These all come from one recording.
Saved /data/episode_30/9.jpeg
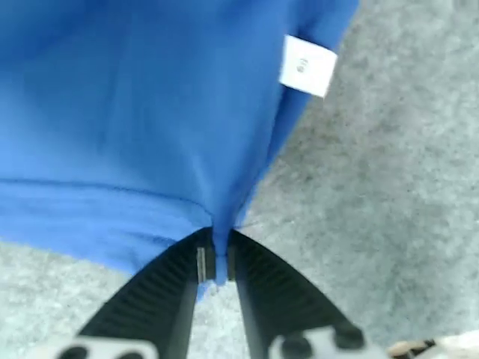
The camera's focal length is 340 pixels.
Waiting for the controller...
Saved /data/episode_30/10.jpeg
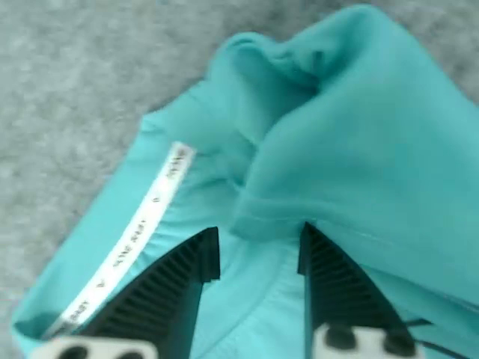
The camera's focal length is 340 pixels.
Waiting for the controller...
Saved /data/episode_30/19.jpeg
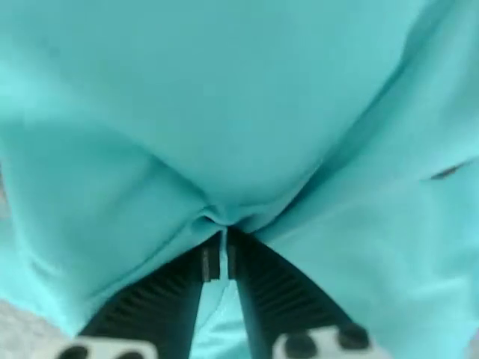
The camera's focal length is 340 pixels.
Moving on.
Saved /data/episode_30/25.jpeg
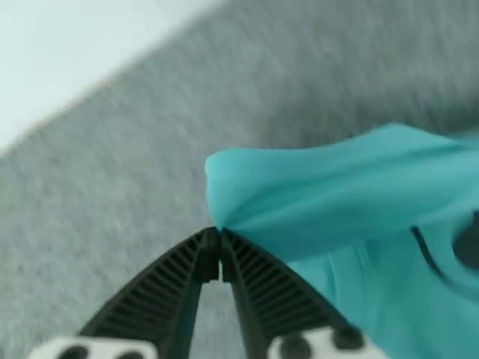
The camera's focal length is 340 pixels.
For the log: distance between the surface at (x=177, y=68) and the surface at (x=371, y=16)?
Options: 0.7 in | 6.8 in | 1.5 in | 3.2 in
6.8 in
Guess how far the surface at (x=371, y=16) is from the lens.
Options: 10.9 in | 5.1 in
10.9 in
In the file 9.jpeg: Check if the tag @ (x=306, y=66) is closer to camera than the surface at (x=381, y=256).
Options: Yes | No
Yes
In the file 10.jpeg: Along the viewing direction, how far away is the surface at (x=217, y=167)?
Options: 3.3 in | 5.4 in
5.4 in
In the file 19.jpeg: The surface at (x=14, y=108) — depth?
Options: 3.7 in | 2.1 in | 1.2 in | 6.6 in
3.7 in
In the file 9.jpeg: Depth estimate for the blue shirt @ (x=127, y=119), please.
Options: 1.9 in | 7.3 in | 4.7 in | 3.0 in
4.7 in
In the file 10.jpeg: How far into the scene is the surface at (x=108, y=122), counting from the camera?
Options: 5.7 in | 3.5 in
5.7 in
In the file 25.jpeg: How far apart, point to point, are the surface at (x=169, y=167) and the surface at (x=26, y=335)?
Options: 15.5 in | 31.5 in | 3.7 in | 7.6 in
7.6 in
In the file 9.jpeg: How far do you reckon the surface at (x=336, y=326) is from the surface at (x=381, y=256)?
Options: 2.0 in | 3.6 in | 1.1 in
3.6 in
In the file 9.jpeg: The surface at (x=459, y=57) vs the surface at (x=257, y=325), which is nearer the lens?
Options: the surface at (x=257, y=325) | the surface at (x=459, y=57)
the surface at (x=257, y=325)
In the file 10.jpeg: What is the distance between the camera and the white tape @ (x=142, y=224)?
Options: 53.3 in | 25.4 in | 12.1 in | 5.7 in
5.7 in
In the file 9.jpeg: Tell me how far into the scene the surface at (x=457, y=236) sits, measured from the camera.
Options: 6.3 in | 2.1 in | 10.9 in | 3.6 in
6.3 in
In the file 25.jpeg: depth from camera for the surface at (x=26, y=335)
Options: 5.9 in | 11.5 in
11.5 in
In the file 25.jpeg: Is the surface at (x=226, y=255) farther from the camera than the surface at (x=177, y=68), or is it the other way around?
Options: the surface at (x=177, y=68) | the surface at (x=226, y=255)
the surface at (x=177, y=68)
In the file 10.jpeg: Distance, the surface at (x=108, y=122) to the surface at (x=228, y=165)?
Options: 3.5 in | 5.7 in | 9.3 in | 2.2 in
2.2 in
